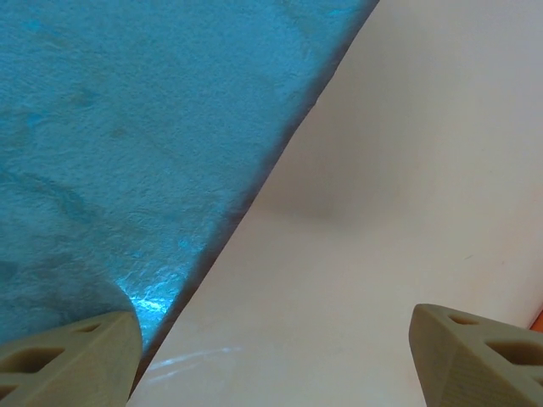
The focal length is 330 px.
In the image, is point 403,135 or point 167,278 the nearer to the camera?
point 167,278

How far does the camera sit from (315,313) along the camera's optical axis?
12.1 cm

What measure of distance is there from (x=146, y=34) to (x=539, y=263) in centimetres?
21.6

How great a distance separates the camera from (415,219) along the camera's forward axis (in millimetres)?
128

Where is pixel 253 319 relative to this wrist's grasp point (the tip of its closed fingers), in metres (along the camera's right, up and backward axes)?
(-0.006, -0.005, -0.016)

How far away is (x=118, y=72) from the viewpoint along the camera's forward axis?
2.89 inches

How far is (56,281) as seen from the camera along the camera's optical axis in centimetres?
8.1

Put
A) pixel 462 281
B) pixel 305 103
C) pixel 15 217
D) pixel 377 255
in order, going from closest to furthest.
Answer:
pixel 15 217
pixel 305 103
pixel 377 255
pixel 462 281

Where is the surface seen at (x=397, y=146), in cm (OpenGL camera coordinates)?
(4.5, 1.9, -11.4)

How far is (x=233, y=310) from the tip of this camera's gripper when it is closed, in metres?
0.017

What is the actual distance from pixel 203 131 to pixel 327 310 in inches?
3.14

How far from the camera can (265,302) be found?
0.110 meters

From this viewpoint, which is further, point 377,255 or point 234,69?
point 377,255

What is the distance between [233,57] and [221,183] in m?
0.033

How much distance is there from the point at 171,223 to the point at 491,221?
0.463 feet

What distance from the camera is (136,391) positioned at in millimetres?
100

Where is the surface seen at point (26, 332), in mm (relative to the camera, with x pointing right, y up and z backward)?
(-60, -33, -82)

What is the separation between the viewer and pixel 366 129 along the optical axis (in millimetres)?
106

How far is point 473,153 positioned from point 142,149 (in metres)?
0.123

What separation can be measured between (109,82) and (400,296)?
0.425ft

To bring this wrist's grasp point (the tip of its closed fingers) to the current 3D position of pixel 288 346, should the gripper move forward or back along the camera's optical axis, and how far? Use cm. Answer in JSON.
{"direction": "forward", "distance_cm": 2.6}

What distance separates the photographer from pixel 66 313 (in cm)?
8.4

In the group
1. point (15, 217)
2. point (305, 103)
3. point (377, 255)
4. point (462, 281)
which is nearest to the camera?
point (15, 217)

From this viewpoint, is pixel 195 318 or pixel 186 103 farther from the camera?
pixel 195 318

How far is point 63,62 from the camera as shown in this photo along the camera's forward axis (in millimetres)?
69

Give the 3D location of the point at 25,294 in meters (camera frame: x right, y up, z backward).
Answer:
(-0.059, -0.023, -0.079)

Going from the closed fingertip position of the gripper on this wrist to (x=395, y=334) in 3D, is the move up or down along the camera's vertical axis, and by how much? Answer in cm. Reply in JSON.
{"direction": "down", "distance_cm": 2.4}
